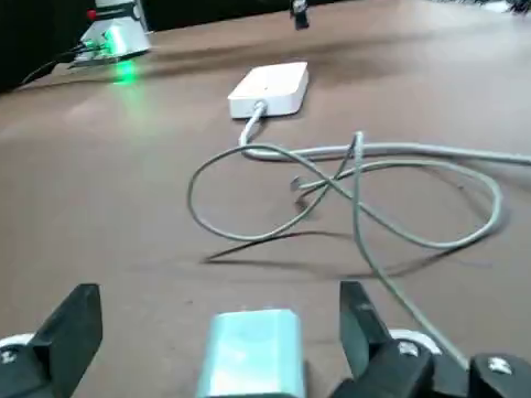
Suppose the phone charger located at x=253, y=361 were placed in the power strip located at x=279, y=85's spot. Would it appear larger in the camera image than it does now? no
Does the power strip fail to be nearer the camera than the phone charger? yes
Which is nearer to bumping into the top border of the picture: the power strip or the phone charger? the power strip
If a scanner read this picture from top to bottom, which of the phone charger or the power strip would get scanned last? the phone charger
